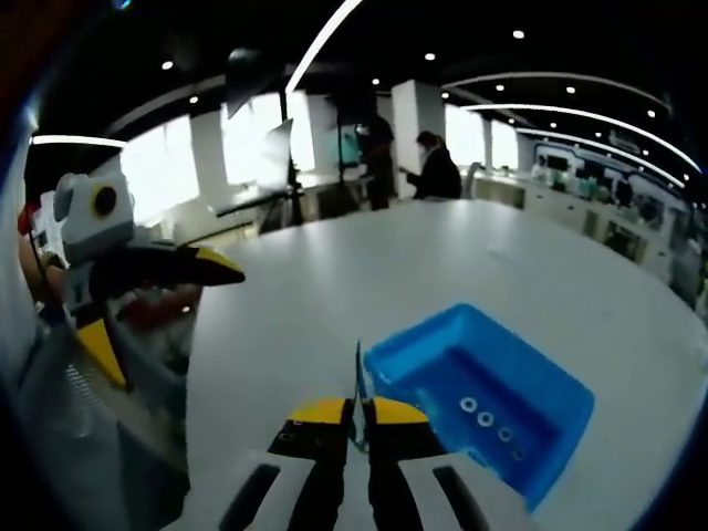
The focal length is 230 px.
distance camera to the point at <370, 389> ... 20.3 centimeters
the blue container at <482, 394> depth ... 17.7 centimeters
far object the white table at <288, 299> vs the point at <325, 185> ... the point at <325, 185>
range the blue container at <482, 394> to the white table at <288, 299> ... 29.4 centimeters
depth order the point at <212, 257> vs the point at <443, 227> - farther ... the point at <443, 227>
